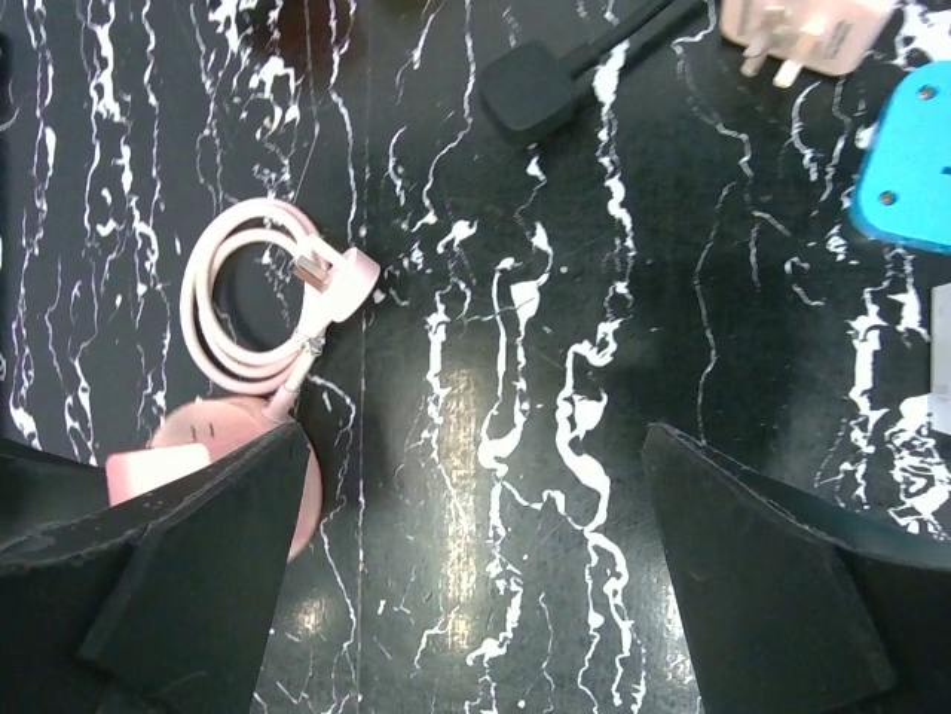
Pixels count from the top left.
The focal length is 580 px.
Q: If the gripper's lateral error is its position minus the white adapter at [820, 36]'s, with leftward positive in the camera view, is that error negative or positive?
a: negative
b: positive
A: b
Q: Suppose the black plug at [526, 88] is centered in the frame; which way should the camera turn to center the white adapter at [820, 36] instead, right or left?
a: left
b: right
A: b
